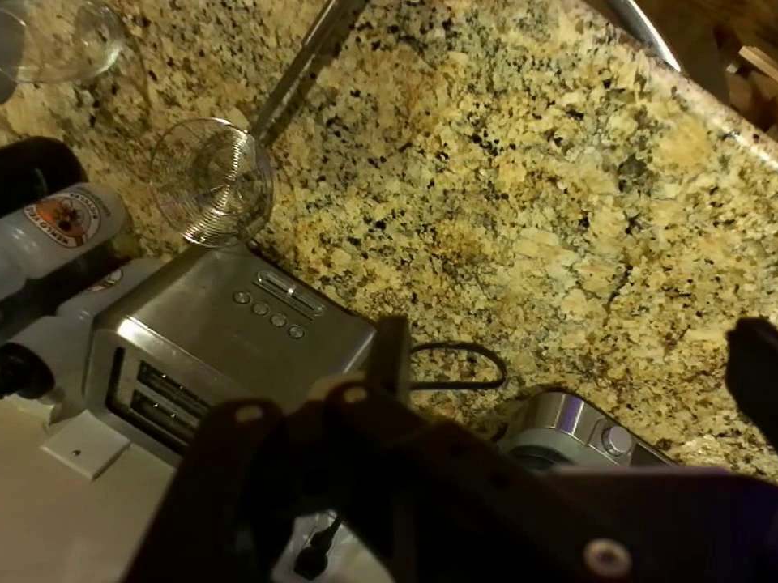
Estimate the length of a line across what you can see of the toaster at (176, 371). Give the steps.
Physical size ≈ 26.7 cm
Endpoints: (104, 421), (306, 285)
Apparent size = √((306 − 104)² + (421 − 285)²) = 244 px
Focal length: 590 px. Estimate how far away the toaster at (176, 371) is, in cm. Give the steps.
Distance from the camera = focal length × physical size ÷ apparent size = 590 × 26.7 ÷ 244 = 64.6 cm
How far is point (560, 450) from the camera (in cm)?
64.7
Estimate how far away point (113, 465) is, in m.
0.702
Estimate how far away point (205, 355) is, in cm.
59.0
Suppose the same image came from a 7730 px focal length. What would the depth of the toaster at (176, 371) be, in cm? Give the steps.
Distance from the camera = focal length × physical size ÷ apparent size = 7730 × 26.7 ÷ 244 = 845.9 cm
